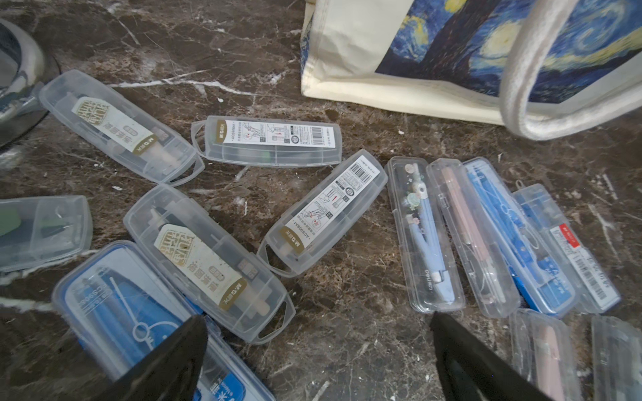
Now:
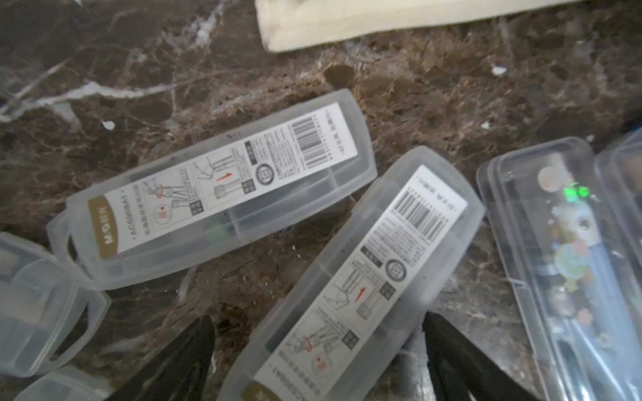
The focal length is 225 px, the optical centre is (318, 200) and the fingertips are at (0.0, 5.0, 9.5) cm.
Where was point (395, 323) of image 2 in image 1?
[348, 213]
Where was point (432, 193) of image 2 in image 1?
[366, 166]
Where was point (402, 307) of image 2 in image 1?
[351, 207]
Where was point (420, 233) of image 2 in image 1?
[360, 179]
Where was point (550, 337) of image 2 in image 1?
[402, 227]
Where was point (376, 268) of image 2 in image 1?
[341, 190]
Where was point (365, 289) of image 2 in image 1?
[336, 196]
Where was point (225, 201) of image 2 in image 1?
[275, 142]
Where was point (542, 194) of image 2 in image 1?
[406, 173]
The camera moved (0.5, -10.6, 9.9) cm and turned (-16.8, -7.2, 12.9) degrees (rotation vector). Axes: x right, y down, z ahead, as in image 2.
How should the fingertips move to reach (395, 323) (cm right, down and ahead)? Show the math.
In image 1: (348, 213)
Lens distortion: small
Corrected for the turn = (348, 213) rotated by (16.8, 7.2, -12.9) degrees = (373, 135)
Disparity in y = 135 - 323 = -188 px
Pixels from centre = 135 - 200 = -65 px
Depth = (focal length * move down - pixels from centre * move ahead) / disparity = (225 * (-10.6) - (-65) * 9.9) / (-188) = (-2385 - (-643.5)) / (-188) = -1741.5 / (-188) = 9.3 cm
Right of the camera ≈ 3.2 cm
Down from the camera ≈ 4.8 cm
Offset = (right, down, depth) - fingertips = (3.2, 4.8, 9.3) - (0.0, 5.0, 9.5) = (3.2, -0.2, -0.2) cm
Between the fingers? maybe
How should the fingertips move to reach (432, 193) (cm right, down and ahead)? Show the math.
In image 1: (366, 166)
Lens distortion: small
Corrected for the turn = (366, 166) rotated by (16.8, 7.2, -12.9) degrees = (385, 76)
Disparity in y = 76 - 193 = -117 px
Pixels from centre = 76 - 200 = -124 px
Depth = (focal length * move down - pixels from centre * move ahead) / disparity = (225 * (-10.6) - (-124) * 9.9) / (-117) = (-2385 - (-1227.6)) / (-117) = -1157.4 / (-117) = 9.9 cm
Right of the camera = (x - centre x) * depth / focal length = (432 - 318) * 9.9 / 225 = 5.0 cm
Down from the camera = (y - centre y) * depth / focal length = (193 - 200) * 9.9 / 225 = -0.3 cm
Offset = (right, down, depth) - fingertips = (5.0, -0.3, 9.9) - (0.0, 5.0, 9.5) = (5.0, -5.3, 0.4) cm
Between the fingers? no
